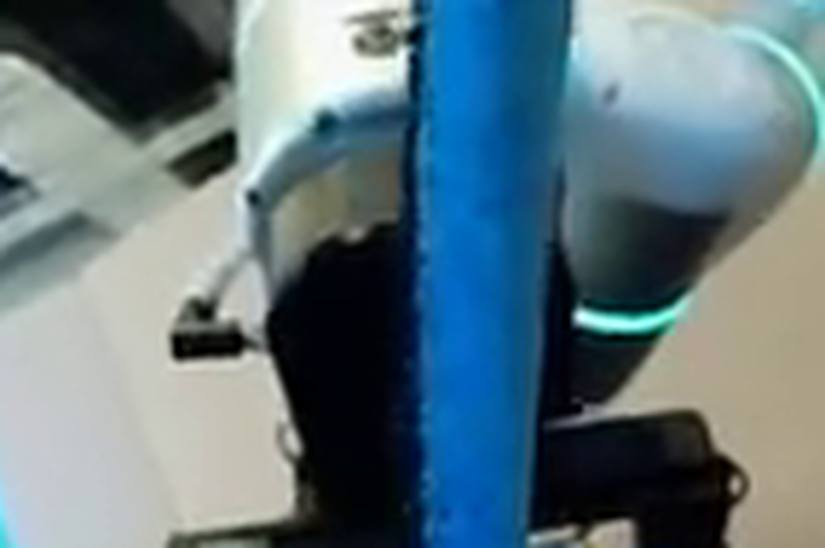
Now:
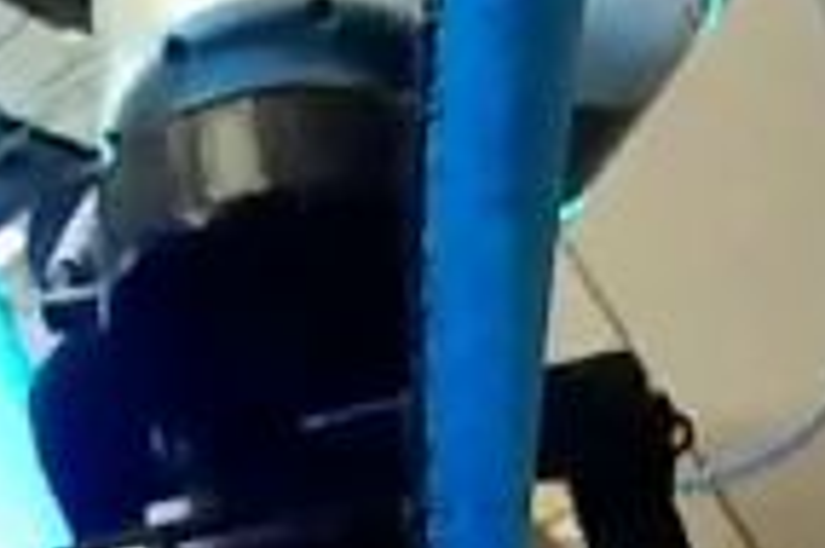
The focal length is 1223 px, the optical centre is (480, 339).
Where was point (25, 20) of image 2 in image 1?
out of view
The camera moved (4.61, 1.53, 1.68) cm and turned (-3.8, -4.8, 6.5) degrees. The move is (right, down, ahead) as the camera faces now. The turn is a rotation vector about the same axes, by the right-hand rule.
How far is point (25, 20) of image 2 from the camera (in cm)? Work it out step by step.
Match in image 1: out of view, so can't triangulate
Depth by eye ≈ 688.0 cm
